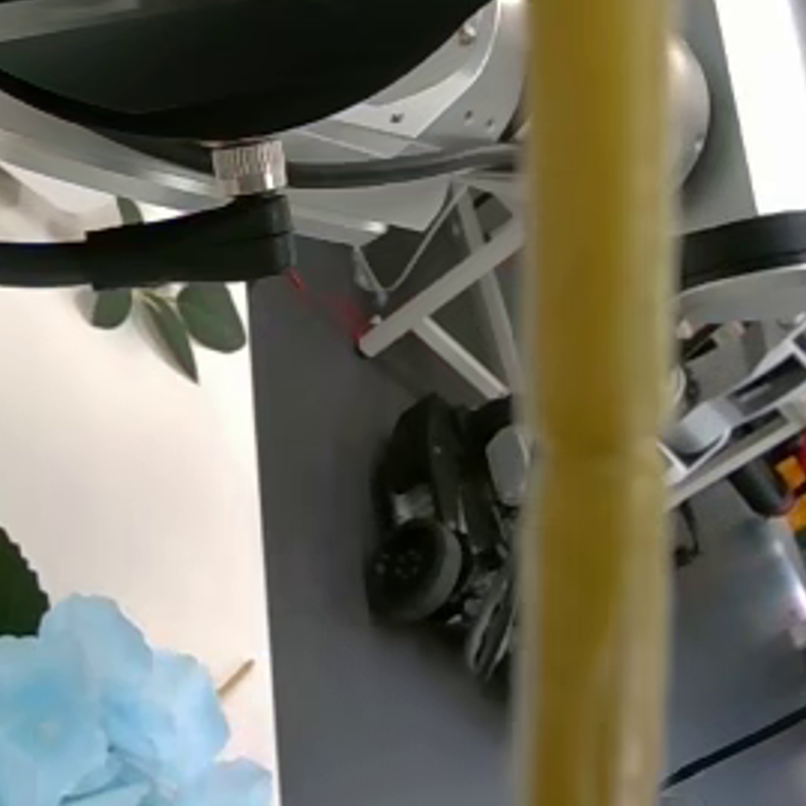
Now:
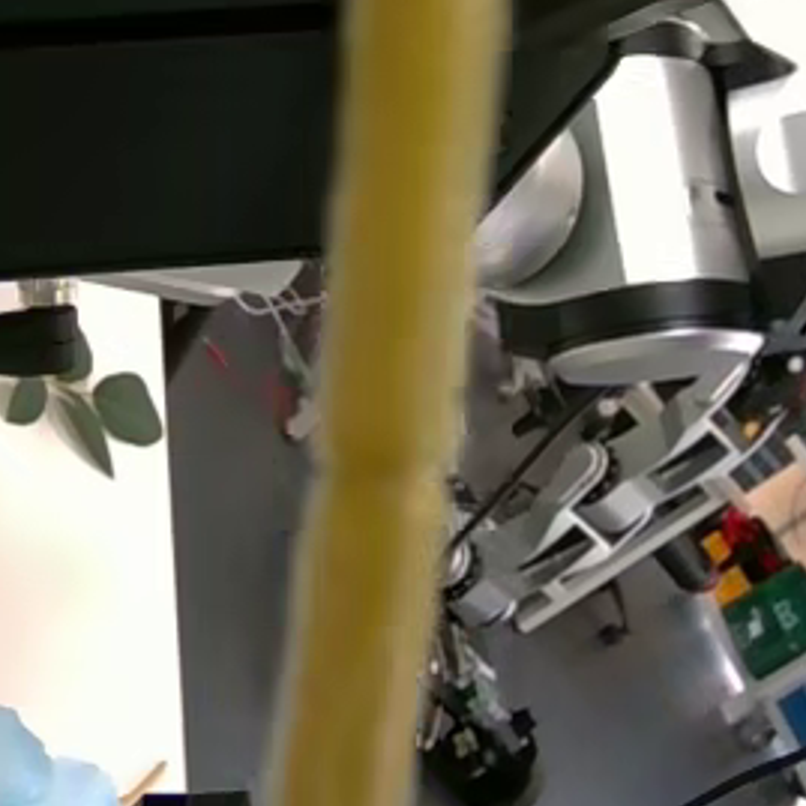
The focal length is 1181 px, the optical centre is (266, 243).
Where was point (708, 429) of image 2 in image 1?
[791, 352]
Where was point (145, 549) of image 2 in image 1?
[230, 454]
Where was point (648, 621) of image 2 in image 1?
[720, 544]
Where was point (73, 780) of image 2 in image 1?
[171, 672]
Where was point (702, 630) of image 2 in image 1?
[774, 554]
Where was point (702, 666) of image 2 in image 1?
[773, 590]
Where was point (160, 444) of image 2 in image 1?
[243, 352]
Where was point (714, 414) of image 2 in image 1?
[798, 337]
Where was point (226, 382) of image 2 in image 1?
[299, 298]
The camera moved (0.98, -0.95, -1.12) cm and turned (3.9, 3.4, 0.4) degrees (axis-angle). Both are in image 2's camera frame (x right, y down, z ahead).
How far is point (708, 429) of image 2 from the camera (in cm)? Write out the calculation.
Match in image 1: (791, 352)
Lens distortion: small
Without the rotation = (791, 352) rotated by (-3.9, -3.4, -0.4) degrees = (714, 427)
Disparity in x = 714 - 708 = 6 px, too small to triangulate
Estimated depth ≈ 228.2 cm
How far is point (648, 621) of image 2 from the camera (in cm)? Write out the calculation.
Match in image 1: (720, 544)
Lens distortion: small
Without the rotation = (720, 544) rotated by (-3.9, -3.4, -0.4) degrees = (652, 621)
Disparity in x = 652 - 648 = 4 px, too small to triangulate
Estimated depth ≈ 448.5 cm
